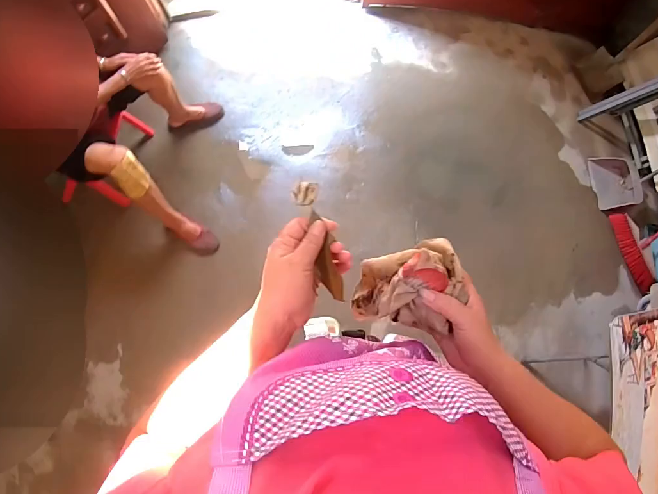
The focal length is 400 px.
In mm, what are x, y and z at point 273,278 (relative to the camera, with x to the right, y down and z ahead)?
(-55, 31, 388)

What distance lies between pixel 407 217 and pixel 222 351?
1094 millimetres

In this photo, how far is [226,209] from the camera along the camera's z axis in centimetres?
137.1

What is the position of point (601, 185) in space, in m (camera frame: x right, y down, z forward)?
(1.148, -0.275, 1.344)

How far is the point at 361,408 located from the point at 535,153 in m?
1.540

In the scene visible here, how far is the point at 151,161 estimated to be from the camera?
1.520 metres

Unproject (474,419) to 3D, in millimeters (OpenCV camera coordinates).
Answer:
(91, 102, 211)

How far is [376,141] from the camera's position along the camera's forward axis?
1435 millimetres

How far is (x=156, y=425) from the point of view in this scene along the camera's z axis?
333 mm

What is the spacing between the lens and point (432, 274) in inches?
15.85

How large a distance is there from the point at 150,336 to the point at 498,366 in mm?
1203

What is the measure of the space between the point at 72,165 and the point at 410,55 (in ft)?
4.591

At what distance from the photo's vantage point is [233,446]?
0.225m

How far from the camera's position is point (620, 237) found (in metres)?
1.313

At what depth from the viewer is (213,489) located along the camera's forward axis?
7.44 inches

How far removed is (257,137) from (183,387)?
1.221 meters

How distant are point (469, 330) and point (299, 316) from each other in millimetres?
179

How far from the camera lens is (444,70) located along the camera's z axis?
150.9cm
